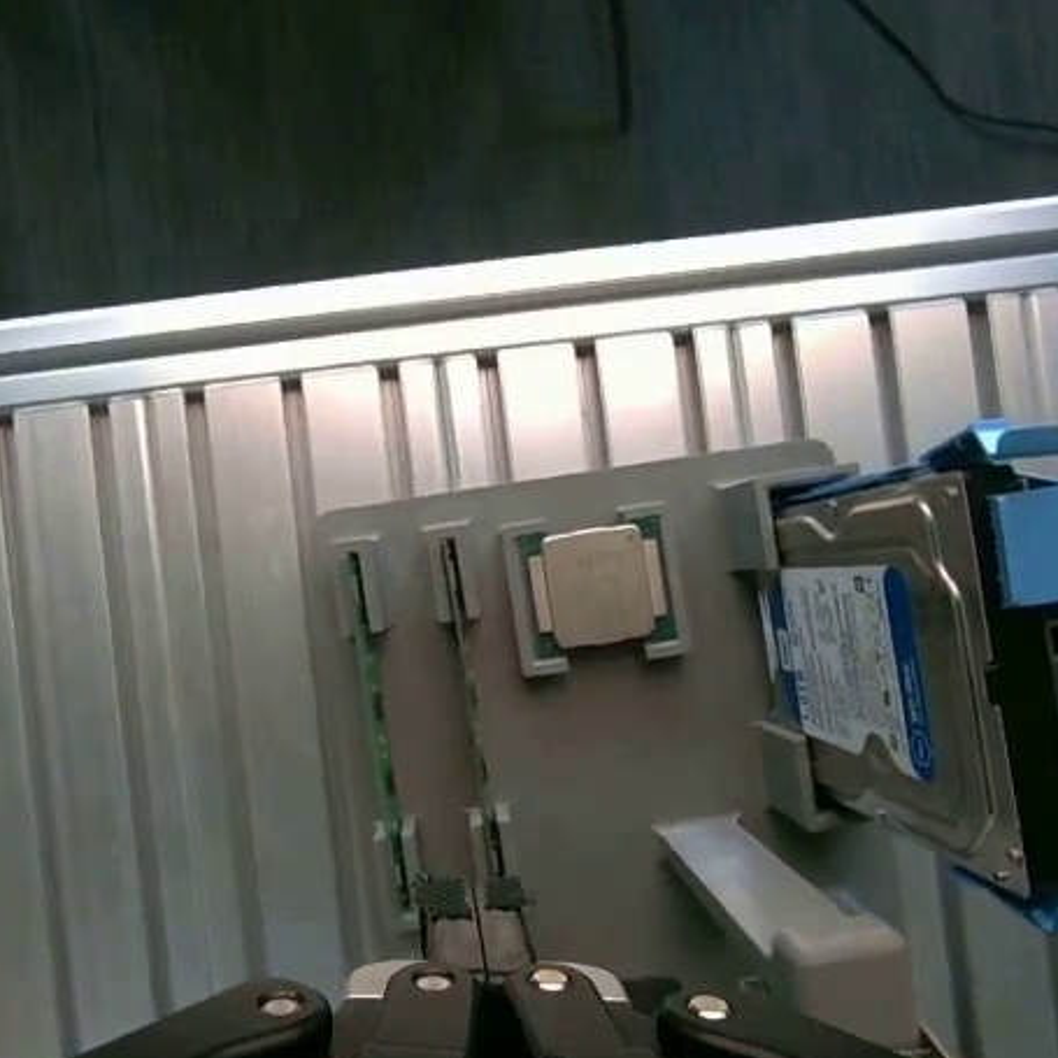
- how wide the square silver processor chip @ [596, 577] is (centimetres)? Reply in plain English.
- The square silver processor chip @ [596, 577] has a width of 4.9 cm.
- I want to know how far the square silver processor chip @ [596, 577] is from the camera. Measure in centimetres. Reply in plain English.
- The square silver processor chip @ [596, 577] lies at roughly 34.5 cm from the camera.
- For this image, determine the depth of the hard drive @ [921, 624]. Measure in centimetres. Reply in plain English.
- Relative to the camera, the hard drive @ [921, 624] sits at a depth of 23.5 cm.
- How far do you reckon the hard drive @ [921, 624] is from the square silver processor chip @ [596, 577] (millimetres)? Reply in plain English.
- The square silver processor chip @ [596, 577] lies at a distance from the hard drive @ [921, 624] of about 128 mm.
